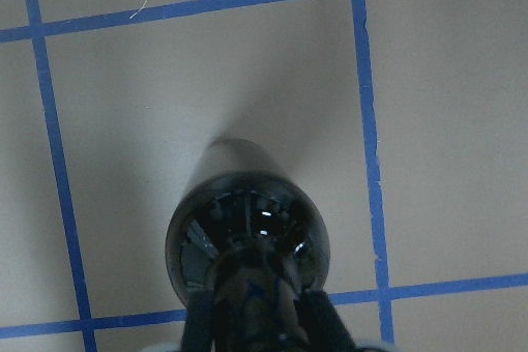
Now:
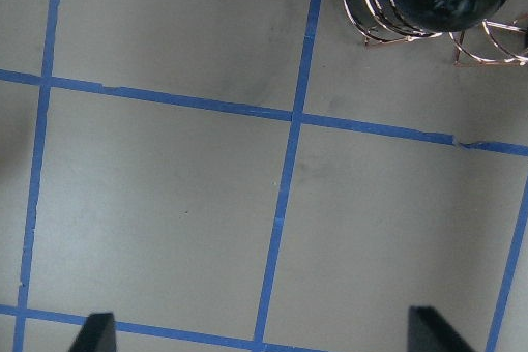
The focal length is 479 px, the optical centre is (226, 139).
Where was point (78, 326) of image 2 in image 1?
[464, 293]
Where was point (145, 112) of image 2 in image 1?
out of view
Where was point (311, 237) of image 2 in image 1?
out of view
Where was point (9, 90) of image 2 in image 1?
[312, 9]
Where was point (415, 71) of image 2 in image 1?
out of view
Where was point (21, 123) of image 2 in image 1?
[335, 48]
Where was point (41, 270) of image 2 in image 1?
[400, 233]
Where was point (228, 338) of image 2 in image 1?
out of view
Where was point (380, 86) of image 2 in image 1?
out of view
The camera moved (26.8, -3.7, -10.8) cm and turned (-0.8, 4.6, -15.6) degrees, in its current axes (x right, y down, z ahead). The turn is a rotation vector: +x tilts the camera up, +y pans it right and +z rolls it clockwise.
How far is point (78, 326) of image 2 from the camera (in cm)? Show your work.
Match in image 1: (464, 293)
Lens distortion: small
Corrected for the turn = (464, 293) rotated by (0.8, -4.6, 15.6) degrees = (371, 332)
Disparity in x = 371 - 78 = 293 px
Pixels from centre = 371 - 226 = 145 px
Depth = (focal length * move right - pixels from centre * move ahead) / disparity = (479 * 26.8 - 145 * (-10.8)) / 293 = (12837.2 - (-1566)) / 293 = 14403.2 / 293 = 49.2 cm
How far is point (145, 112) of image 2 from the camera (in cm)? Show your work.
Match in image 1: out of view, so can't triangulate
Depth by eye ~ 46.3 cm
